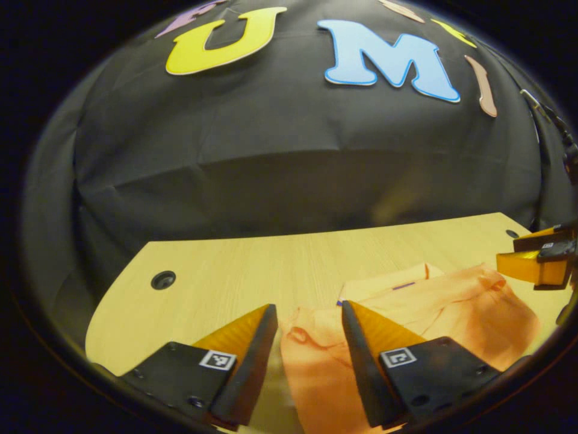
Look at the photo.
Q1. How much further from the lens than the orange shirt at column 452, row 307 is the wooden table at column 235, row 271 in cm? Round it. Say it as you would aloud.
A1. Fifteen centimetres.

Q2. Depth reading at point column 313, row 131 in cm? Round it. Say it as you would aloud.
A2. Thirty-five centimetres.

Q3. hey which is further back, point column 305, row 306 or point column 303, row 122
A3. Point column 303, row 122.

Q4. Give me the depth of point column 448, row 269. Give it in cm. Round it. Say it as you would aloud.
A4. Twenty-three centimetres.

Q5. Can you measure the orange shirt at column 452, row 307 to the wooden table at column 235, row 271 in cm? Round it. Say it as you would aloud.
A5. Thirty-four centimetres.

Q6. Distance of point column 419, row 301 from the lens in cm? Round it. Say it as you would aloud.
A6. Eighteen centimetres.

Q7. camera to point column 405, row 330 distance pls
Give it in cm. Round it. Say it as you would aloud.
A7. Eight centimetres.

